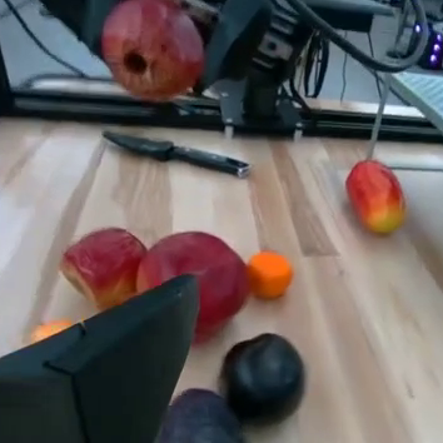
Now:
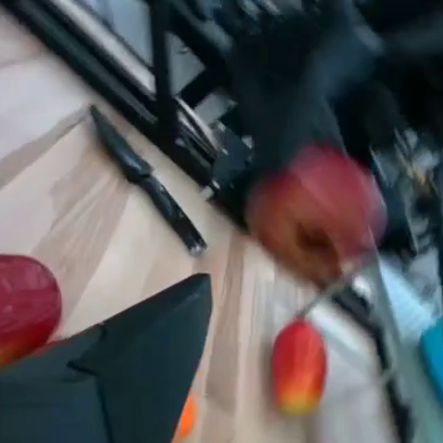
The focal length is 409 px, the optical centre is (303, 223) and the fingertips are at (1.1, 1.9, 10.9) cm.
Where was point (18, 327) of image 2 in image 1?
[119, 264]
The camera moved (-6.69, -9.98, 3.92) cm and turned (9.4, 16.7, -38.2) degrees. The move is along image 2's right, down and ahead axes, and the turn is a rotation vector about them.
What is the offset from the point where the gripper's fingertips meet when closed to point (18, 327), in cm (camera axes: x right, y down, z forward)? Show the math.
In image 1: (119, 264)
Lens distortion: small
With the camera's turn undone = (119, 264) rotated by (-9.4, -16.7, 38.2) degrees = (-49, 149)
Parallax in y = 149 - 327 = -178 px
Pixels from centre = 149 - 223 = -74 px
Depth = (focal length · move down - pixels from centre · move ahead) / parallax = (409 · (-9.98) - (-74) · 3.92) / (-178) = (-4081.82 - (-290.08)) / (-178) = -3791.74 / (-178) = 21.3 cm
Right of the camera ≈ -15.0 cm
Down from the camera ≈ 5.5 cm
From the fingertips = (right, down, depth) - fingertips = (-15.0, 5.5, 21.3) - (1.1, 1.9, 10.9) = (-16.1, 3.6, 10.4) cm
Would closing now pinch that exact spot? no
